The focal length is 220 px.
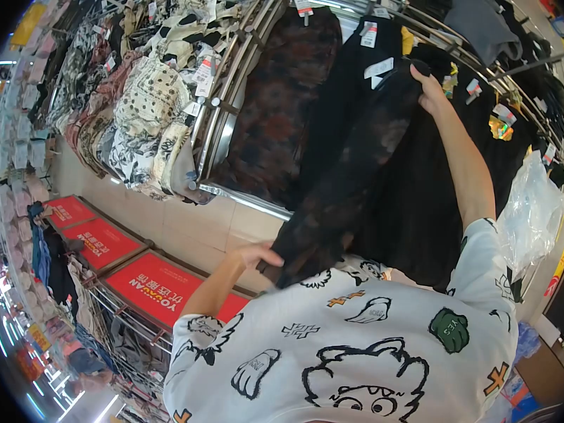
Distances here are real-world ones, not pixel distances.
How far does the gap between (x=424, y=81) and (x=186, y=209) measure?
5.421ft

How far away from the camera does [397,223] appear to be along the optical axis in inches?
21.28

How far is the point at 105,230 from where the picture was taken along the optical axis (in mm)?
1513

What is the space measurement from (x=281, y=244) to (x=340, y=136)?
339 mm

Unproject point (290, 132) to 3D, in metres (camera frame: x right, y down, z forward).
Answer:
(0.024, -0.233, 0.612)

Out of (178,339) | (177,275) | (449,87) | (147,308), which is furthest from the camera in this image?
(177,275)

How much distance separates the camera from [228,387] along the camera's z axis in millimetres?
184

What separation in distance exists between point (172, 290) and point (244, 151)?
1.127 metres

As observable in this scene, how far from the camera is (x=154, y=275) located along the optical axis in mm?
1301

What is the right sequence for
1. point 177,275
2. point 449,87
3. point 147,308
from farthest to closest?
point 177,275, point 147,308, point 449,87

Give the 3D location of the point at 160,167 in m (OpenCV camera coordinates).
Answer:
(-0.350, -0.123, 0.544)

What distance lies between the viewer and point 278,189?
0.633 metres

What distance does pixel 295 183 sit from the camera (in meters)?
0.622

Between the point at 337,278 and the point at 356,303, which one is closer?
the point at 356,303

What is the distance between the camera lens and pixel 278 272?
429 mm

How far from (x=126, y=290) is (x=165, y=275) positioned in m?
0.353

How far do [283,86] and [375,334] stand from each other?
2.125 feet

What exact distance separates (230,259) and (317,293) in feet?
0.634

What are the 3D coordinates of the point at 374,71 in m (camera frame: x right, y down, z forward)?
(0.255, -0.394, 0.471)

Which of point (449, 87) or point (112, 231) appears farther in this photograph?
point (112, 231)

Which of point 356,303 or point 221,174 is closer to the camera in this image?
point 356,303

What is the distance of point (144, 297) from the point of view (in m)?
1.067

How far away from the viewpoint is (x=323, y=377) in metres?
0.172
